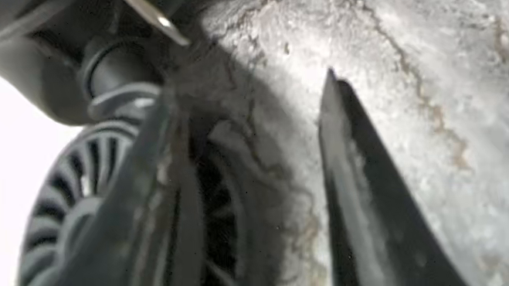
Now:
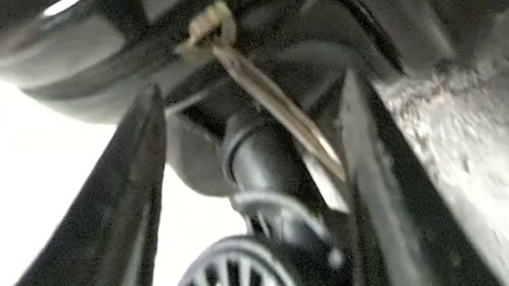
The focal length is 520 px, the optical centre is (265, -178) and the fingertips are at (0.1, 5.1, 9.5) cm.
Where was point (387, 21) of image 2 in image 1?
out of view
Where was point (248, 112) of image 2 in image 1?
[102, 36]
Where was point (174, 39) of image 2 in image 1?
out of view
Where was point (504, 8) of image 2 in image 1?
out of view
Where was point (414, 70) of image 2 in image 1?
out of view
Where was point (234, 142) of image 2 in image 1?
[92, 63]
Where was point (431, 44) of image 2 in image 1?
out of view
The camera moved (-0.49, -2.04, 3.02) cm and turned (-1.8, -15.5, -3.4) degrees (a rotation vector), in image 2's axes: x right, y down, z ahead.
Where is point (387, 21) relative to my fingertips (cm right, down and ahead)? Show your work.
Match in image 1: out of view, so can't triangulate
Estimated depth ≈ 13.2 cm
Right of the camera ≈ 3.1 cm
Down from the camera ≈ 4.7 cm
From the fingertips = (right, down, depth) - fingertips = (3.1, 4.7, 13.2) - (0.1, 5.1, 9.5) = (3.0, -0.4, 3.7) cm
Would the fingertips close on that exact spot? no
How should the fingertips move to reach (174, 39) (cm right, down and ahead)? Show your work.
Match in image 1: out of view, so can't triangulate
Estimated depth ≈ 10.2 cm
Right of the camera ≈ -1.8 cm
Down from the camera ≈ 4.0 cm
From the fingertips = (right, down, depth) - fingertips = (-1.8, 4.0, 10.2) - (0.1, 5.1, 9.5) = (-1.9, -1.1, 0.7) cm
Would the fingertips close on that exact spot? maybe
